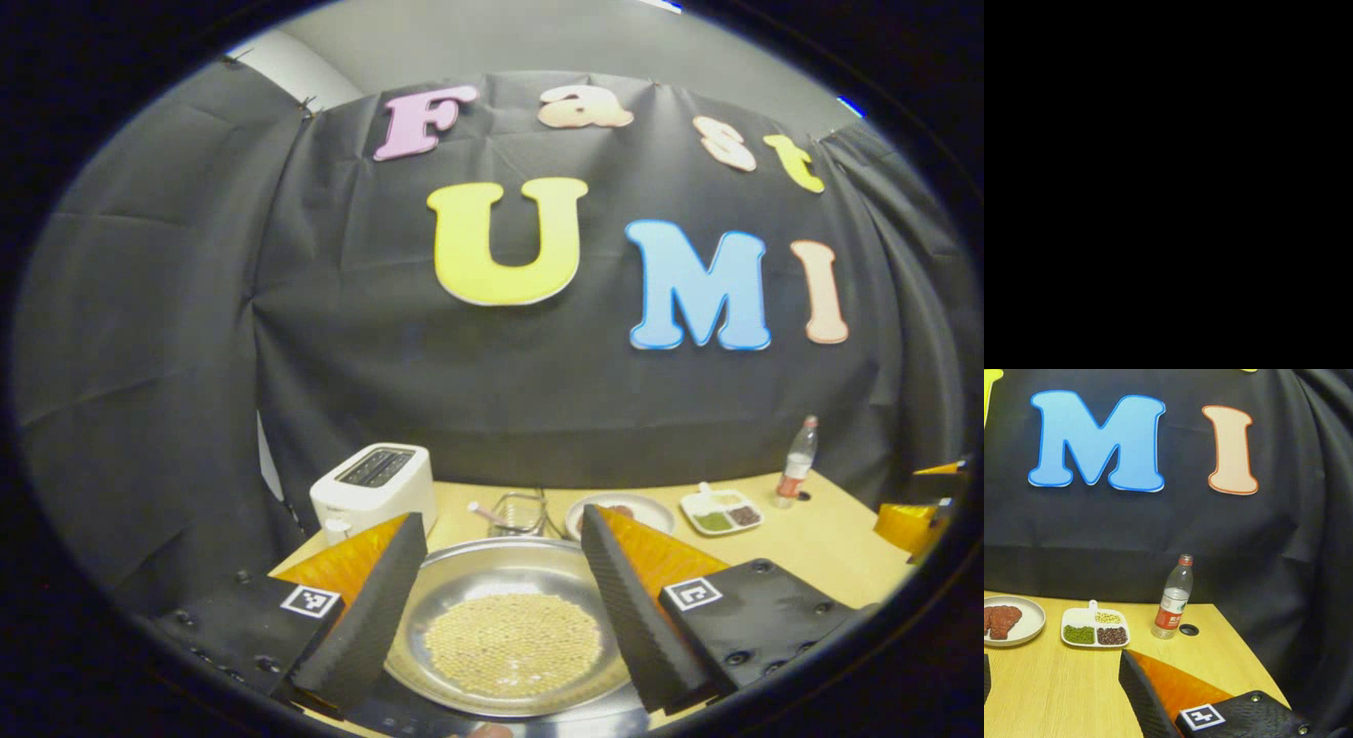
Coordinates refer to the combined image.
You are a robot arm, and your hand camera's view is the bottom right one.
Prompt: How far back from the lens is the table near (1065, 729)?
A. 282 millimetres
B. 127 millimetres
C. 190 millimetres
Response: A

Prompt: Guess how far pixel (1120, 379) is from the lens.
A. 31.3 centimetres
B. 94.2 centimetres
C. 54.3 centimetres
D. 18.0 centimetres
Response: C

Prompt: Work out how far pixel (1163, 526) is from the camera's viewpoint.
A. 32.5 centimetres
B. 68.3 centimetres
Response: B

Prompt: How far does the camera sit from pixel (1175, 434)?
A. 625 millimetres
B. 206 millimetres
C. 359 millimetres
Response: A

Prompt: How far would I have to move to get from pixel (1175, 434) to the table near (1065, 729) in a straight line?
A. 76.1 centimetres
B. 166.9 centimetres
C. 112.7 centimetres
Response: A

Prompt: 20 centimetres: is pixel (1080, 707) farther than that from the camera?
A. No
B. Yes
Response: B

